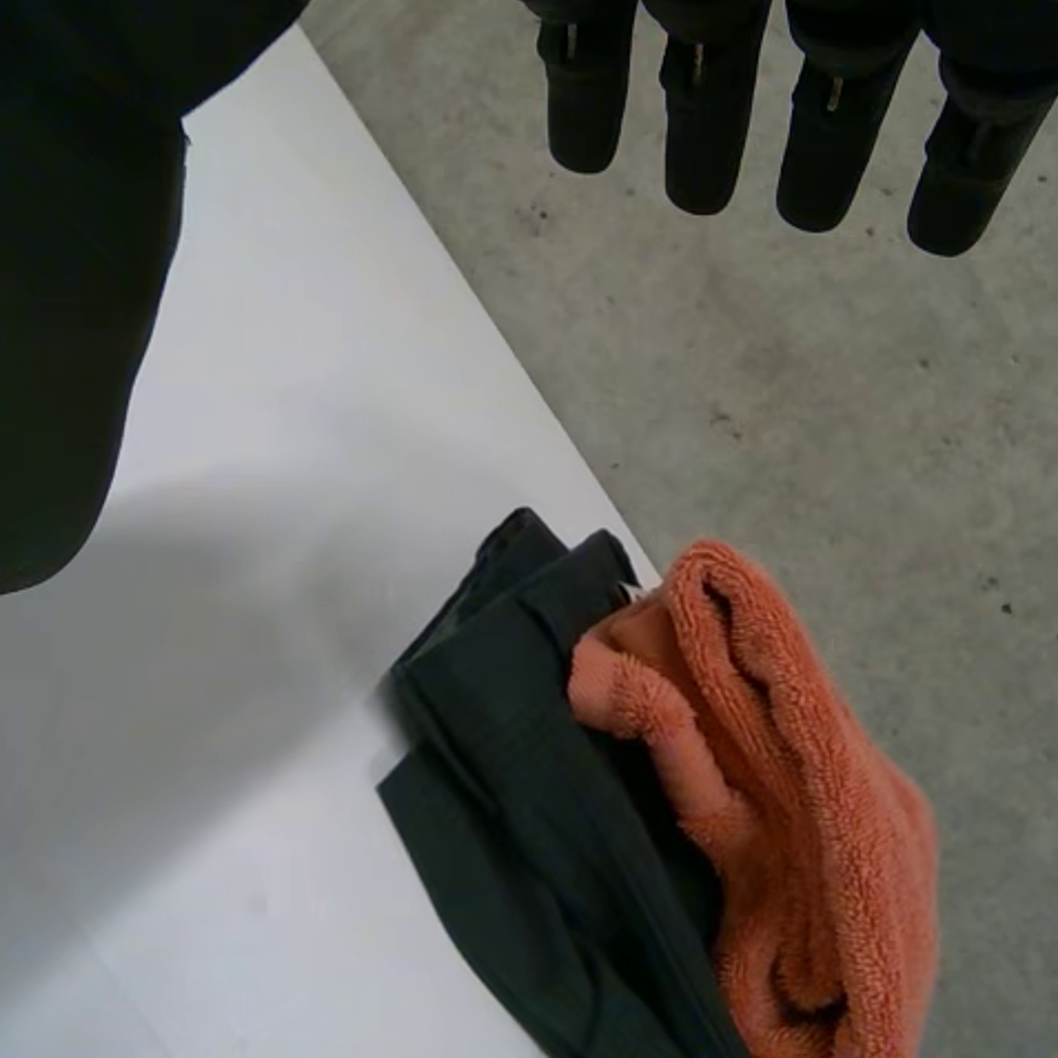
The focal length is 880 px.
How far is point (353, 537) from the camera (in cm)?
34.1
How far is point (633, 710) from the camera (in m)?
0.28
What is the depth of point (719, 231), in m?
0.63
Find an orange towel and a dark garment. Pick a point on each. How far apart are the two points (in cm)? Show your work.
Orange towel: at (706, 670), depth ≈ 27.5 cm
Dark garment: at (573, 892), depth ≈ 27.8 cm
Offset in the image plane ≈ 8.3 cm
Depth offset = 27.8 - 27.5 = 0.3 cm
Distance = sqrt(offset in the image plane^2 + depth offset^2) = sqrt(8.3^2 + 0.3^2) = 8.3 cm
